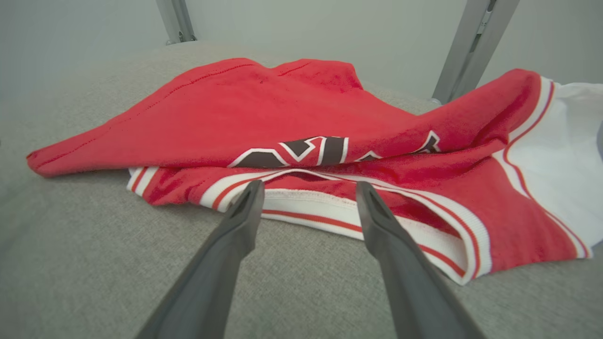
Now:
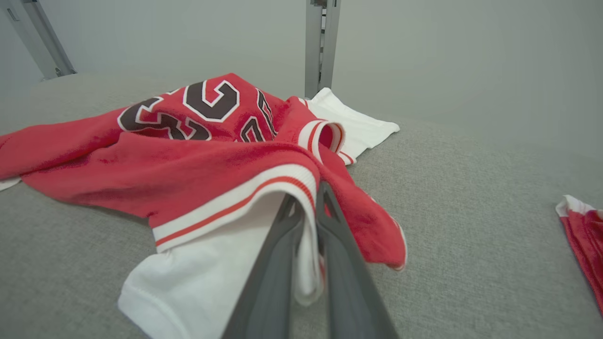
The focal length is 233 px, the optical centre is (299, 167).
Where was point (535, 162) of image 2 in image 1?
out of view
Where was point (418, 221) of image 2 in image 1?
out of view
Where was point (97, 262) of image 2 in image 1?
out of view
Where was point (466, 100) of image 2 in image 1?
out of view
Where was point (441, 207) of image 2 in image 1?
out of view
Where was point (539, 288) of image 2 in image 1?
out of view
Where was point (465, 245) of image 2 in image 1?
out of view
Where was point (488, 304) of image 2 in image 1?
out of view
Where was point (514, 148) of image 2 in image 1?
out of view
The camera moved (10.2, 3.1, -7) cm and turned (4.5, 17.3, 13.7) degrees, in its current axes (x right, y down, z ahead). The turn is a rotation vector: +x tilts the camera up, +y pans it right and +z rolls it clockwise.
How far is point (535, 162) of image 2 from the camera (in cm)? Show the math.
Match in image 1: out of view, so can't triangulate
Estimated depth ≈ 26.4 cm
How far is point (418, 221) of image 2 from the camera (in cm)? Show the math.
Match in image 1: out of view, so can't triangulate
Estimated depth ≈ 18.6 cm
